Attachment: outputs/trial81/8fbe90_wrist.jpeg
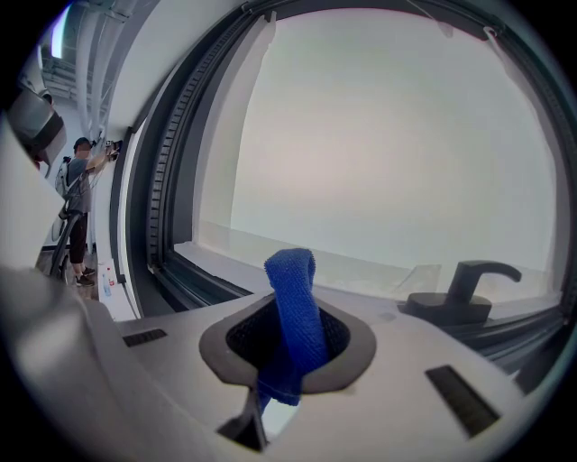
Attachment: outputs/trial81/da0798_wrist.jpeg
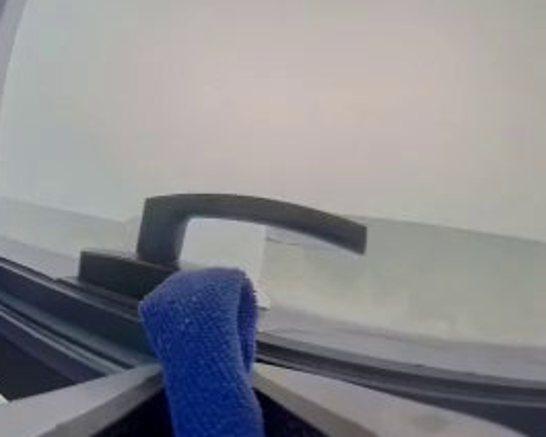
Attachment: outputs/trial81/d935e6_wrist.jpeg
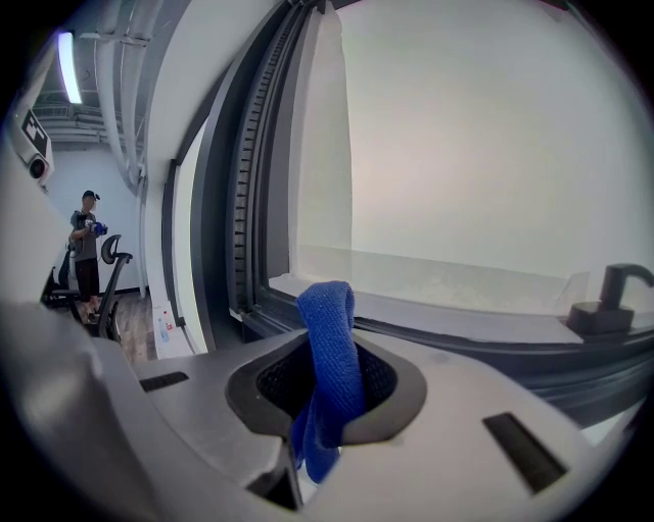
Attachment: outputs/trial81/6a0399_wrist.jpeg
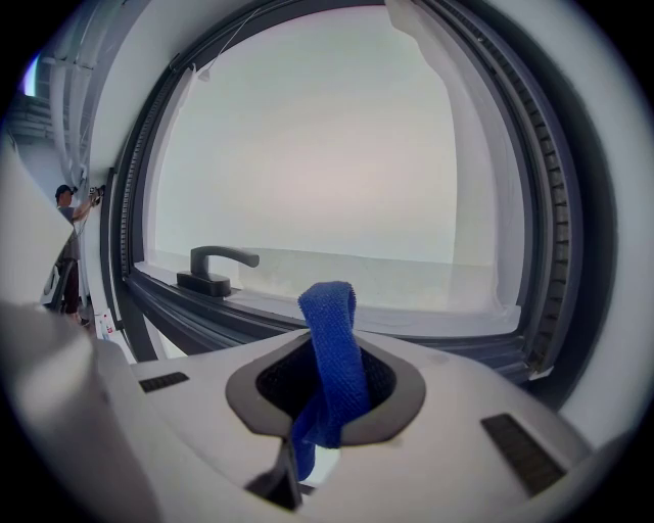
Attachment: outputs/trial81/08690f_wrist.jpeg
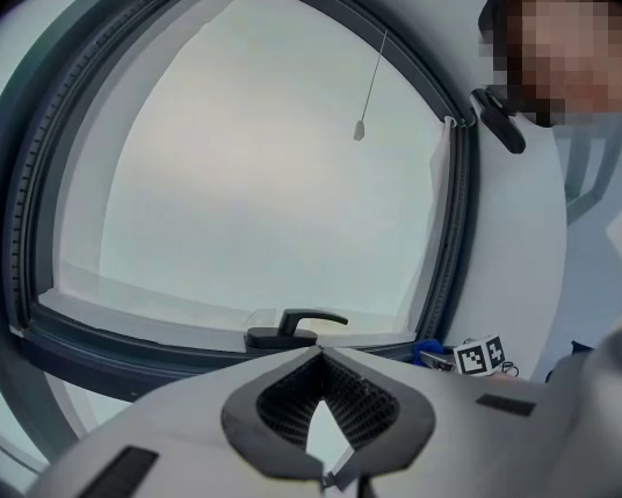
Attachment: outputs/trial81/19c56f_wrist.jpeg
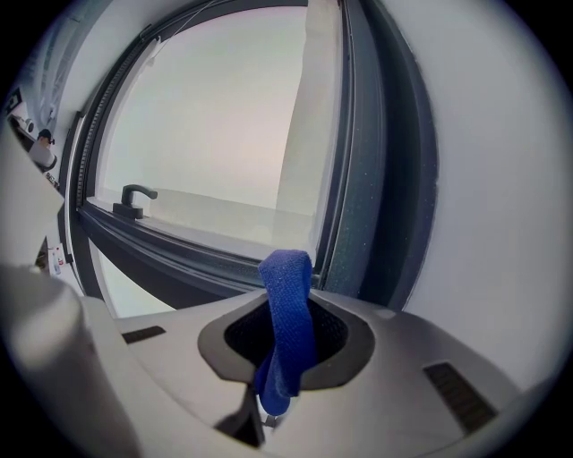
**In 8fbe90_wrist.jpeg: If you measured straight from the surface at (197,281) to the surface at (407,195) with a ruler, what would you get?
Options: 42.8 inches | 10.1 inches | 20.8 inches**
10.1 inches

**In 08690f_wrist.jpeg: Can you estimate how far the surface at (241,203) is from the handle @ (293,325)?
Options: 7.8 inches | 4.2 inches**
7.8 inches

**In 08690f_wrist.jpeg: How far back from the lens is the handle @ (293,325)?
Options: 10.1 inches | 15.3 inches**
10.1 inches

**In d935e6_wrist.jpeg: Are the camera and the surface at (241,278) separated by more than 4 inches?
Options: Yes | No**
Yes

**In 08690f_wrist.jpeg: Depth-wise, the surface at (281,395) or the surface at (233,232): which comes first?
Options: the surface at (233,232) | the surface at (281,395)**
the surface at (281,395)

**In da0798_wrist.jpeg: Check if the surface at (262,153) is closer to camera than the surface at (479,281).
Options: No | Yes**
No

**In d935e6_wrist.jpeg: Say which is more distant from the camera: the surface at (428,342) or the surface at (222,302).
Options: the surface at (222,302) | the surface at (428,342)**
the surface at (222,302)

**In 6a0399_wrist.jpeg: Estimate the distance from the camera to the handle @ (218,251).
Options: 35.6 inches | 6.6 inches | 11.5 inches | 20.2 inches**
6.6 inches

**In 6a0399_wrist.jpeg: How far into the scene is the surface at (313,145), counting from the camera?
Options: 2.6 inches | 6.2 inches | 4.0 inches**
6.2 inches

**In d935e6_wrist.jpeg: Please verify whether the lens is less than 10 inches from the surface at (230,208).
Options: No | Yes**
Yes

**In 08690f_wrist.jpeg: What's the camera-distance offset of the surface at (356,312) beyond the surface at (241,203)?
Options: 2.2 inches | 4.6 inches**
4.6 inches

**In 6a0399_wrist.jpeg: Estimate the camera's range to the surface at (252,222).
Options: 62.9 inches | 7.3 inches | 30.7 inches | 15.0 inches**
7.3 inches

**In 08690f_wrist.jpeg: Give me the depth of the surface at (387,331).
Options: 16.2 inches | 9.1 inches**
16.2 inches

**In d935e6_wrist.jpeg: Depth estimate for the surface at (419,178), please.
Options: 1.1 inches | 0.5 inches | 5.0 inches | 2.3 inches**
5.0 inches

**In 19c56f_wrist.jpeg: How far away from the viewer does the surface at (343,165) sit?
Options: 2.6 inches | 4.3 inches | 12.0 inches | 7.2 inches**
4.3 inches

